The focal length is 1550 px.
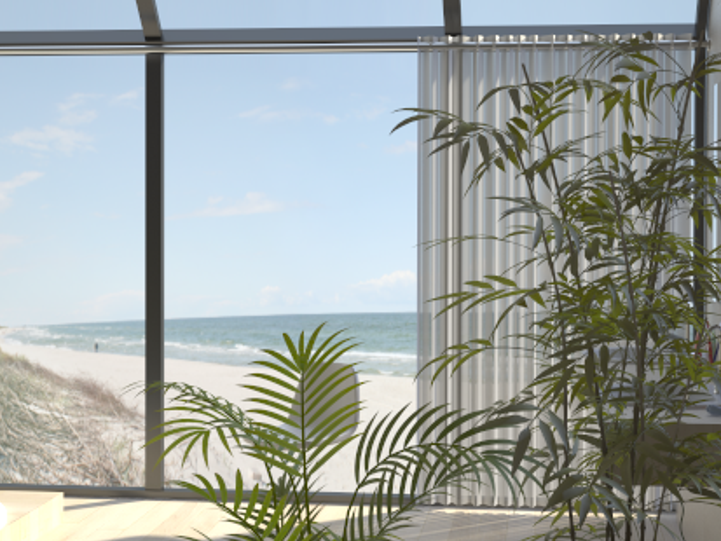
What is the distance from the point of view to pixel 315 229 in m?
17.3

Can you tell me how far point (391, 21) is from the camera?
17.2 metres

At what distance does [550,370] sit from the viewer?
293 cm

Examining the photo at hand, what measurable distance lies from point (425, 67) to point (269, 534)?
373 centimetres

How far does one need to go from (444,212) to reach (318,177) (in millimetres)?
10556

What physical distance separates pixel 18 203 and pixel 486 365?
1086cm

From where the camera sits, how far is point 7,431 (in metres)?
16.9

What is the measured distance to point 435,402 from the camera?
6.89 meters

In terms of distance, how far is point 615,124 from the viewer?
263 inches

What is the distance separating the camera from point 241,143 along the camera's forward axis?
56.6ft

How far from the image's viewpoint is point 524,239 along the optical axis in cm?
681

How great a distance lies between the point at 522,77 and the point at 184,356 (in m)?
11.0

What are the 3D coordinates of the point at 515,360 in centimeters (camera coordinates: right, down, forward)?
(68, 39, 681)

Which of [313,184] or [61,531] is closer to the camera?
[61,531]

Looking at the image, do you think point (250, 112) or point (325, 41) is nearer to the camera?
point (325, 41)

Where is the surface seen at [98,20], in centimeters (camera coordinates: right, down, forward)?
(-289, -276, 1694)

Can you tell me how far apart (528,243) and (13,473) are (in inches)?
445

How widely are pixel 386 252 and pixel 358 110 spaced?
1614mm

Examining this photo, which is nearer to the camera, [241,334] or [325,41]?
[325,41]

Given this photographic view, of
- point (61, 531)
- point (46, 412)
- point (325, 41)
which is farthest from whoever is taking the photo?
point (46, 412)

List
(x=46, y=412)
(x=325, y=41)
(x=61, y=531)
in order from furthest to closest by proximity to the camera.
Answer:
(x=46, y=412) → (x=325, y=41) → (x=61, y=531)

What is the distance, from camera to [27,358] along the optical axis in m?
16.9

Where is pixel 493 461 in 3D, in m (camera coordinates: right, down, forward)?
(0.27, 0.39, 3.19)
